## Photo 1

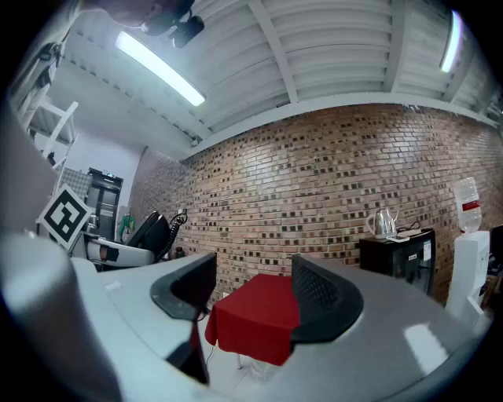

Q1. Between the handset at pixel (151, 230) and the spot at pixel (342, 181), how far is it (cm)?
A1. 118.6 cm

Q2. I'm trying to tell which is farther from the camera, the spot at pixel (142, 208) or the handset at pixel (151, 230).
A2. The spot at pixel (142, 208)

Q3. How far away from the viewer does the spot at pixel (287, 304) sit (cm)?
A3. 50.3 cm

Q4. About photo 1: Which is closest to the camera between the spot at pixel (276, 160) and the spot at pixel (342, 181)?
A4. The spot at pixel (342, 181)

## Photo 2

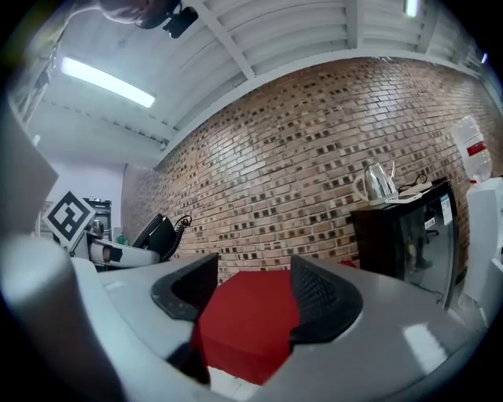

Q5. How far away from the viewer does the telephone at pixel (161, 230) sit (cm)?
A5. 17.7 cm

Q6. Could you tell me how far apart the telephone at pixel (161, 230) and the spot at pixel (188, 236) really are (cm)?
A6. 122.3 cm

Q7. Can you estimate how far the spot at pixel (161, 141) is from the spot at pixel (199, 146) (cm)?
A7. 129.3 cm

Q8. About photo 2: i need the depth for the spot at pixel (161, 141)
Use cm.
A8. 177.3 cm

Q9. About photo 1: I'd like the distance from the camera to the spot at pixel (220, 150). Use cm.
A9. 163.7 cm

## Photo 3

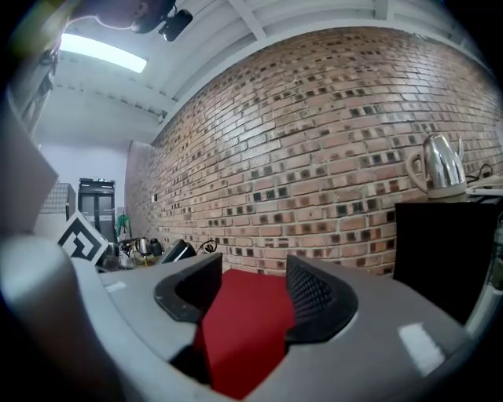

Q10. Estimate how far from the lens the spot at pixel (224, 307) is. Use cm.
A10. 35.4 cm

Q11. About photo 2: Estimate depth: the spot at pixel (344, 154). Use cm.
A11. 63.0 cm

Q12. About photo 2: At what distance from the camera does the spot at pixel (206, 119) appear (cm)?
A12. 128.4 cm

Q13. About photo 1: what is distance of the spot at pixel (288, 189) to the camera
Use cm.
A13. 106.3 cm

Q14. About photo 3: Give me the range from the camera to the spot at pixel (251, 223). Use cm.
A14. 61.9 cm

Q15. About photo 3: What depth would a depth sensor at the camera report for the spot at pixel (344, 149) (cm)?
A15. 40.7 cm

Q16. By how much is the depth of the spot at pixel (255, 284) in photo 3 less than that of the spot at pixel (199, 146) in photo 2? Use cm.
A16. 76.3 cm

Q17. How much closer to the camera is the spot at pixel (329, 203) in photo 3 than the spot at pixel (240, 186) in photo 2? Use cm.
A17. 50.9 cm

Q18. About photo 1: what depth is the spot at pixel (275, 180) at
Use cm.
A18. 114.0 cm

